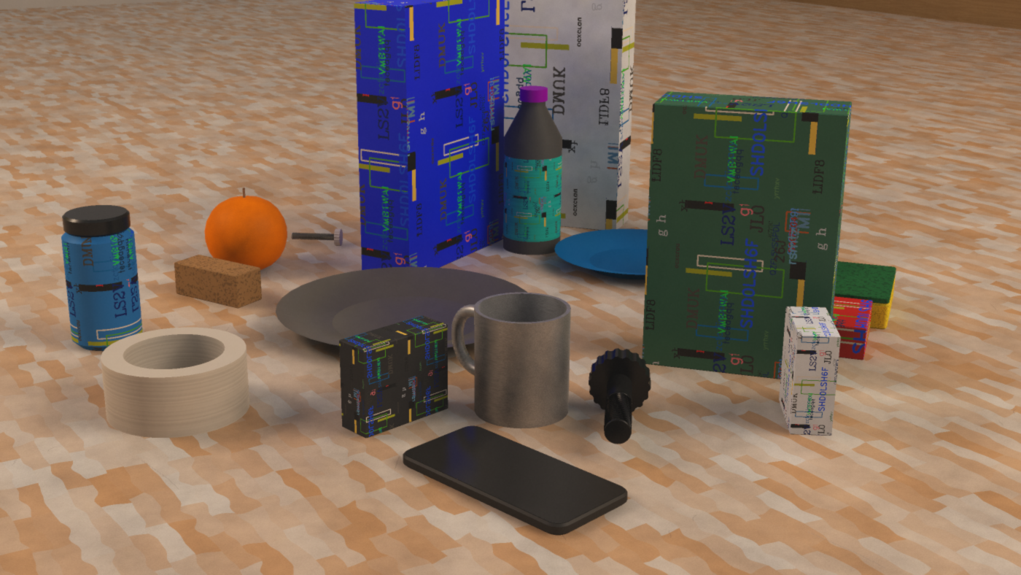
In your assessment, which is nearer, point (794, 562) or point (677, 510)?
point (794, 562)

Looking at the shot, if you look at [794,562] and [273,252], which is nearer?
[794,562]

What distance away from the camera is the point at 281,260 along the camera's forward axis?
1391mm

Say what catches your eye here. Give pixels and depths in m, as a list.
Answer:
- plate [385,300]: 1.250 m

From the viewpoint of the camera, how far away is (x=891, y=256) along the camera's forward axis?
1.421 meters

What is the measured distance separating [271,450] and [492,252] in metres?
0.531

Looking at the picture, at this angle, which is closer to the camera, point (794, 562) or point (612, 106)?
point (794, 562)

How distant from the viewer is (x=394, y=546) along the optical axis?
809mm

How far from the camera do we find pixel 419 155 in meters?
1.301

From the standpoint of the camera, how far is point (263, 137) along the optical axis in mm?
2013

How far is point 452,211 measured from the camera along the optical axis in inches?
53.98

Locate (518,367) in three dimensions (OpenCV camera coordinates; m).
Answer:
(0.006, 0.059, 0.964)

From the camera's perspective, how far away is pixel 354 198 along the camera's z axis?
164.8cm

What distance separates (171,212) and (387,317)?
0.489m

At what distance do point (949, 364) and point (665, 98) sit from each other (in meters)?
0.338

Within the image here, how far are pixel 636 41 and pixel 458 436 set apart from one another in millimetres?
2335

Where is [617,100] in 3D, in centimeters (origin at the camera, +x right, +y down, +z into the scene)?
(12.0, -21.1, 146.1)

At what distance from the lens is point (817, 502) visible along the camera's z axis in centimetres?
86.9
